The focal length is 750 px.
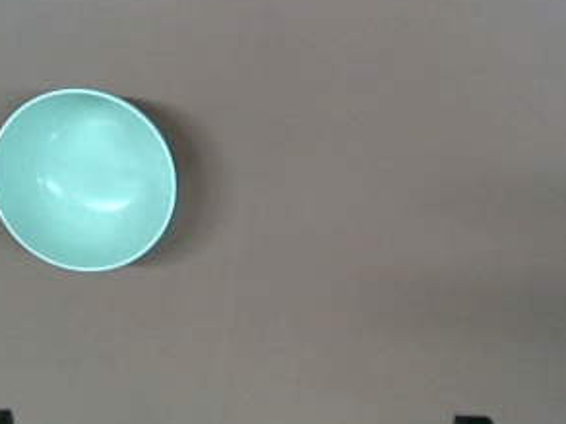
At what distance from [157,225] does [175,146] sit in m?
0.063

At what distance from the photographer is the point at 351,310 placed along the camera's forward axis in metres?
0.609

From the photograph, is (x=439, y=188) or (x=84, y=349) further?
(x=84, y=349)

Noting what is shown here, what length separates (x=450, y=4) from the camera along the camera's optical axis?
532mm

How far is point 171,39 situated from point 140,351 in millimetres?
258

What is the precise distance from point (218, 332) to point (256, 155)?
5.98 inches

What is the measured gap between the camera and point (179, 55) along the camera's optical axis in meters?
0.555

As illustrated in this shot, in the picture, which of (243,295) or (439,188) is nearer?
(439,188)

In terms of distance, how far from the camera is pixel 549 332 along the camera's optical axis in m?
0.604

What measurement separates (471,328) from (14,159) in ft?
1.234

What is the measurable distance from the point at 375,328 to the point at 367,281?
0.041 metres

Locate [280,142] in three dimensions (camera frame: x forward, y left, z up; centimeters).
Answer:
(57.1, 0.2, 5.4)

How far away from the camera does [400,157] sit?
22.38 inches

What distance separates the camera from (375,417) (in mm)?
636

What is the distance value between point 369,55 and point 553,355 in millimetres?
285

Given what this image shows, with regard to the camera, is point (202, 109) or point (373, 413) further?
point (373, 413)

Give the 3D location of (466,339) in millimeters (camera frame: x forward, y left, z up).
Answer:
(610, -148, -102)

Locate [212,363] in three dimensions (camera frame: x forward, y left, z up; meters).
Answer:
(0.630, 0.058, -0.124)

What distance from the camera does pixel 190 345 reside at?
0.627 meters

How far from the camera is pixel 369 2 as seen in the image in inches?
21.06

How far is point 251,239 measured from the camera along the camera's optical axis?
0.596 m
